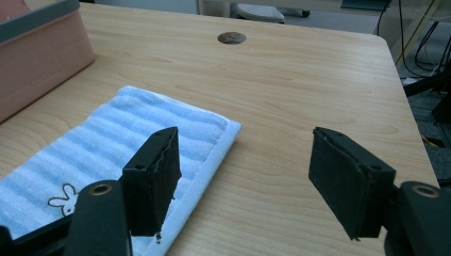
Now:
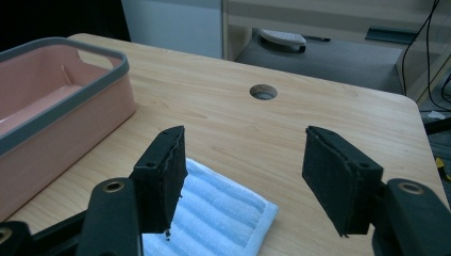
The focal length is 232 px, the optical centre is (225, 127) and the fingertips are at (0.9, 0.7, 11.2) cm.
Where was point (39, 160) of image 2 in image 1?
out of view
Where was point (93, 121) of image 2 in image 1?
[40, 60]
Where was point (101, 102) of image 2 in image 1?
[48, 40]
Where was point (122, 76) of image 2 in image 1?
[72, 12]
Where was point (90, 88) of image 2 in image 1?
[30, 17]
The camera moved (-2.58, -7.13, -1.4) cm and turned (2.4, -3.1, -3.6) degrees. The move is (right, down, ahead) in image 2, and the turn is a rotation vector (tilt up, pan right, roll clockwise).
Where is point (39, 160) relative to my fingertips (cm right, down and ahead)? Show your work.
In image 1: out of view, so can't triangulate
Depth ≈ 25.0 cm
Right of the camera ≈ -20.2 cm
Down from the camera ≈ 3.6 cm
From the fingertips = (right, down, depth) - fingertips = (-20.2, 3.6, 25.0) - (0.9, 0.7, 11.2) = (-21.1, 2.9, 13.8) cm
Between the fingers? no
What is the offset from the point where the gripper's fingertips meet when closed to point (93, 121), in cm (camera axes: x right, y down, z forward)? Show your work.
In image 1: (40, 60)
Lens distortion: small
Corrected for the turn = (40, 60) rotated by (-2.4, 3.1, 3.6) degrees = (66, 62)
Shift in y = 62 - 121 = -59 px
Pixels from centre = 62 - 127 = -65 px
Depth = (focal length * move down - pixels from centre * move ahead) / shift = (232 * (-7.13) - (-65) * (-1.4)) / (-59) = (-1654.16 - 91) / (-59) = -1745.16 / (-59) = 29.6 cm
Right of the camera = (x - centre x) * depth / focal length = (93 - 225) * 29.6 / 232 = -16.8 cm
Down from the camera = (y - centre y) * depth / focal length = (121 - 127) * 29.6 / 232 = -0.8 cm
From the fingertips = (right, down, depth) - fingertips = (-16.8, -0.8, 29.6) - (0.9, 0.7, 11.2) = (-17.7, -1.5, 18.4) cm
Between the fingers? no
